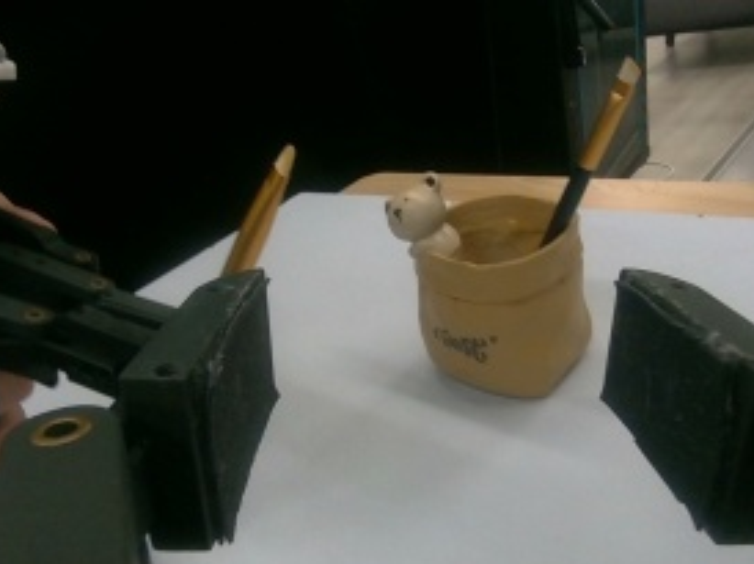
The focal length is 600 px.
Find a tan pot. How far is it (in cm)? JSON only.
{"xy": [499, 312], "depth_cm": 26.0}
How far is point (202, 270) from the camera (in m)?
0.53
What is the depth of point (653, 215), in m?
0.41
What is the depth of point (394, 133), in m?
1.46
